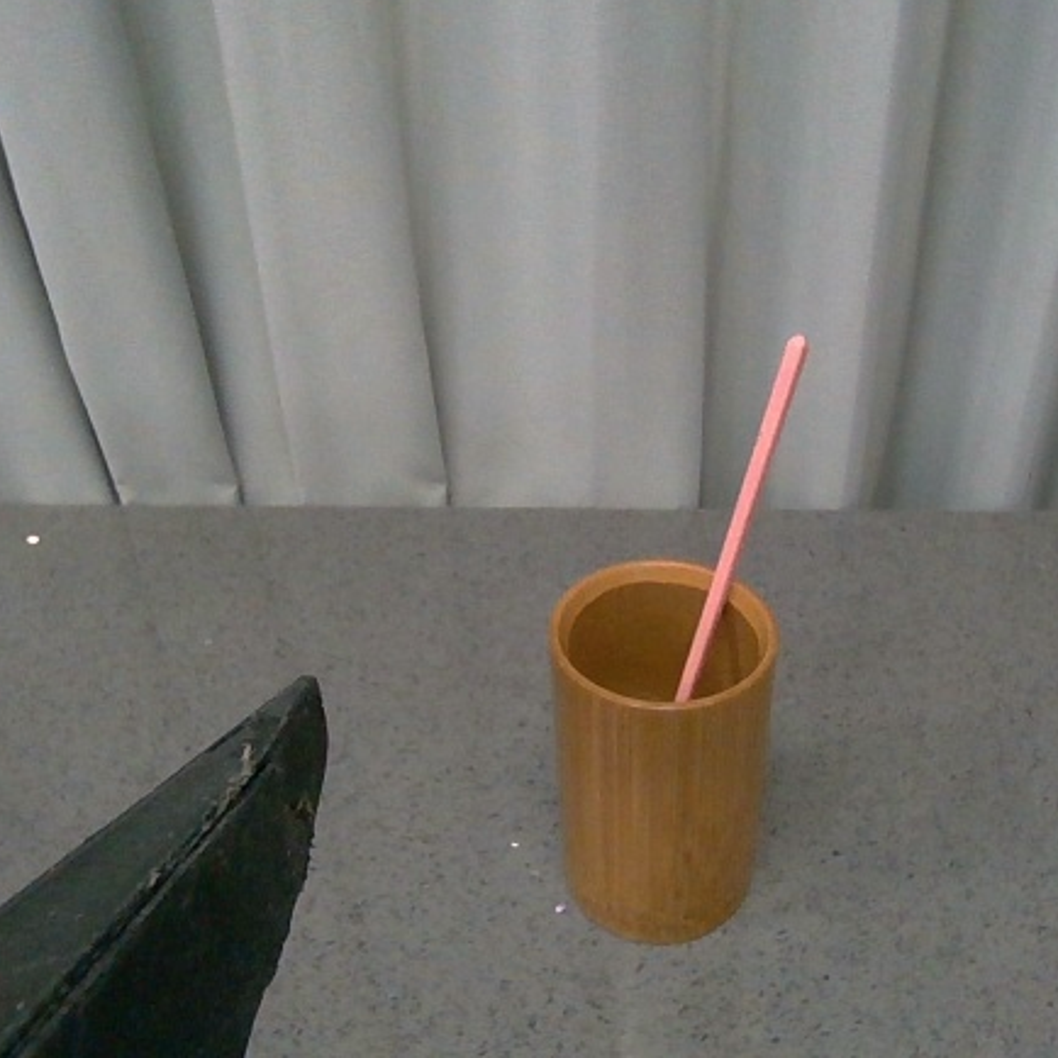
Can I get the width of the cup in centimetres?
Approximately 7.6 cm
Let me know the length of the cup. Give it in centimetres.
Approximately 14.8 cm
